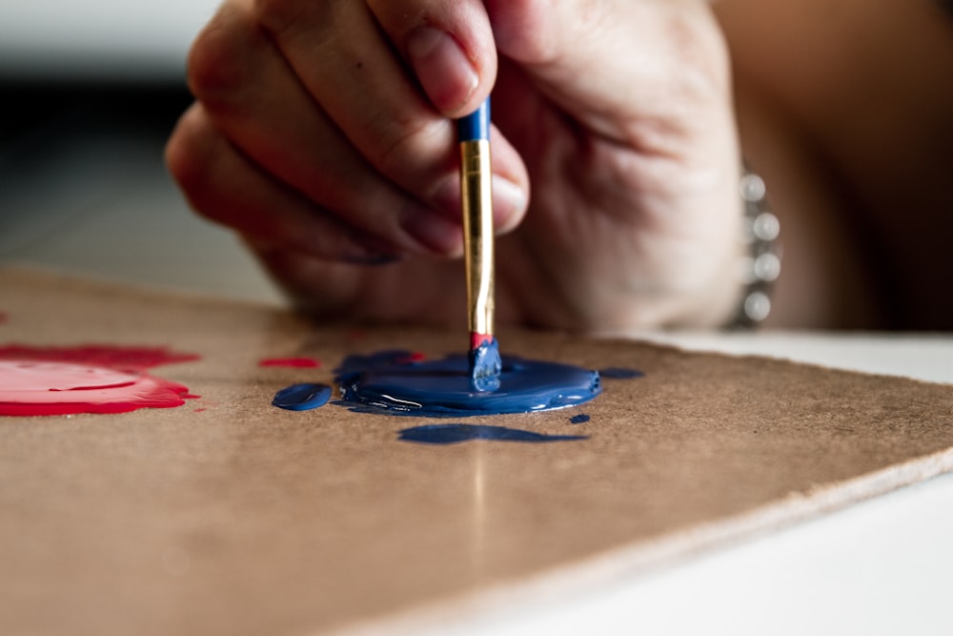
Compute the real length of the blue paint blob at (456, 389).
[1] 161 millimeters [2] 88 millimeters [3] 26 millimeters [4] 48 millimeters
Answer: [4] 48 millimeters
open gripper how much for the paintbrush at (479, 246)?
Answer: 5 millimeters
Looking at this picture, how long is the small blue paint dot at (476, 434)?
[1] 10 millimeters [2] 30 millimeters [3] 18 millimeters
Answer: [2] 30 millimeters
